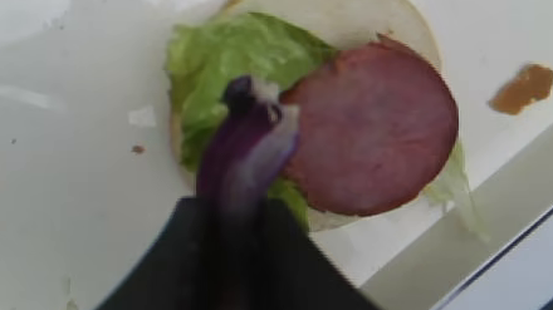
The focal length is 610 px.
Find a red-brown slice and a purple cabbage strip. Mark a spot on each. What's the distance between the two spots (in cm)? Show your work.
Red-brown slice: pixel (380, 117), depth ~ 19.2 cm
Purple cabbage strip: pixel (250, 148), depth ~ 11.1 cm
Difference across the image ~ 4.3 cm
Depth difference = 19.2 - 11.1 = 8.1 cm
Distance = sqrt(difference across the image**2 + depth difference**2) = sqrt(4.3**2 + 8.1**2) = 9.2 cm
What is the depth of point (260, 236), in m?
0.100
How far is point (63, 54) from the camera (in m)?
0.197
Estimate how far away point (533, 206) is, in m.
0.224
